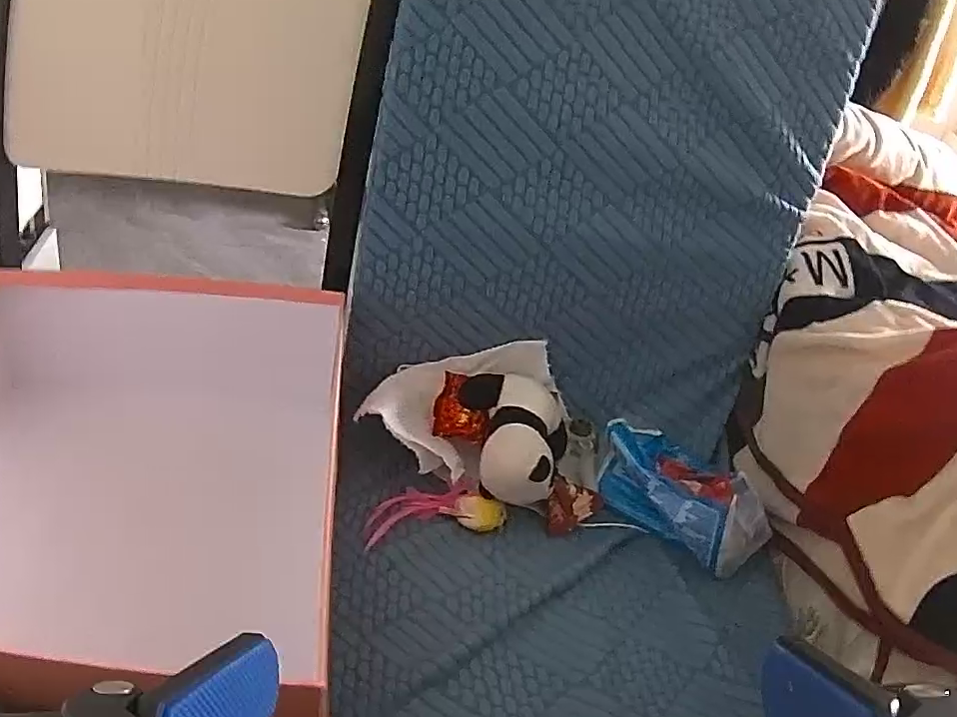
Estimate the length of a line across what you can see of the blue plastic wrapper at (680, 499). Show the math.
Physical size ≈ 15.4 cm
Edges: (603, 454), (760, 546)
Apparent size = √((760 − 603)² + (546 − 454)²) = 182 px
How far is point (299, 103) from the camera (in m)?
0.48
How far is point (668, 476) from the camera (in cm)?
57.1
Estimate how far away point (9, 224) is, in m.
0.51
